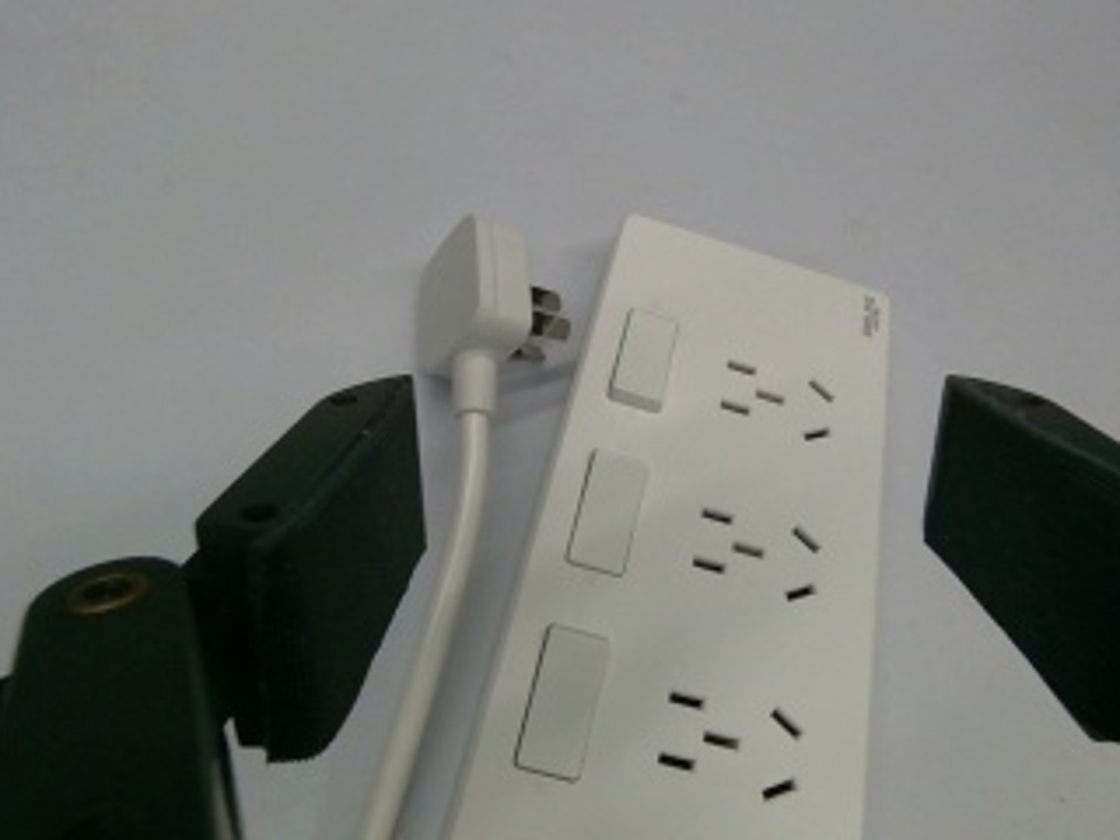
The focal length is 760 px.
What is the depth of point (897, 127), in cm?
30.4
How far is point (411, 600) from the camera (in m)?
0.188
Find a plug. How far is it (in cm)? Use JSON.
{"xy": [488, 316], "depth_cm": 18.8}
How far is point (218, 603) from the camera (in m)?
0.071
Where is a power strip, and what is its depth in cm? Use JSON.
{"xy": [673, 719], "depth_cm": 16.5}
